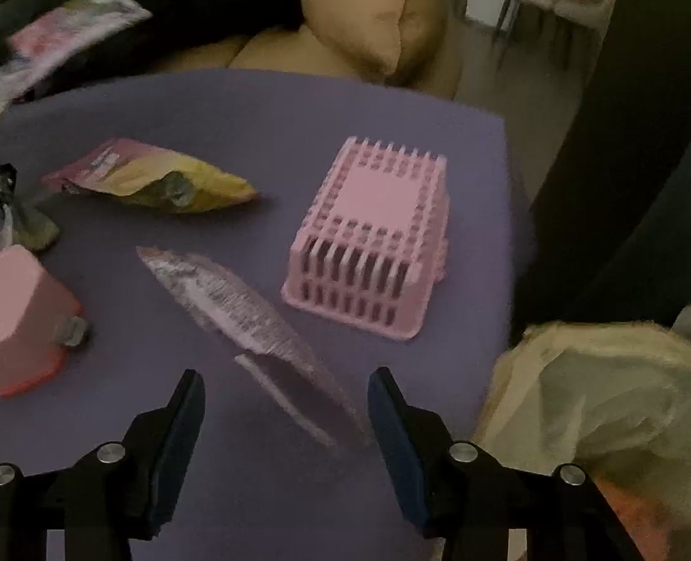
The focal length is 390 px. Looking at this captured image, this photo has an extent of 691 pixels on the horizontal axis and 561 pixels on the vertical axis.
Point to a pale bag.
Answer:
(649, 425)

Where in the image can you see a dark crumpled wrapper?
[13, 203]

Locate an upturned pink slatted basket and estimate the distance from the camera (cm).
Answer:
[376,231], 13.8 cm

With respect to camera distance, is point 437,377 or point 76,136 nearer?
point 437,377

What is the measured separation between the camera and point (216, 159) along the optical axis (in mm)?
218

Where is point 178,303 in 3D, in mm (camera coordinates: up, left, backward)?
(-10, 71, -156)

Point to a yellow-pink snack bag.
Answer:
(154, 178)

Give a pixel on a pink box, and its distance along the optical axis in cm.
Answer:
(10, 319), 11.0 cm

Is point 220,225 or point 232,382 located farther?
point 220,225

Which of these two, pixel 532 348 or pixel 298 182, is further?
pixel 298 182

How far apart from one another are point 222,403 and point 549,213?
64.1cm

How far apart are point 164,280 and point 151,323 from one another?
0.94 inches

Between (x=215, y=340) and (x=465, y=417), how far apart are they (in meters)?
0.100

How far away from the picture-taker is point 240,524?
10.6 centimetres

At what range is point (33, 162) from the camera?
0.752 ft

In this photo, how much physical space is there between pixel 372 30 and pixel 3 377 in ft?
1.232

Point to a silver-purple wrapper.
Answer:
[242, 312]

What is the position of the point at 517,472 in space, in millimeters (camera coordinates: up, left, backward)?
(-45, -43, -79)

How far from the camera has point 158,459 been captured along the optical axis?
0.072m

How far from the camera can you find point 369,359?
144 mm

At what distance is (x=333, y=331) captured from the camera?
5.94 inches

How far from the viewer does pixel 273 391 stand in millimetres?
135

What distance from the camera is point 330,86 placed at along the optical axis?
0.898 feet
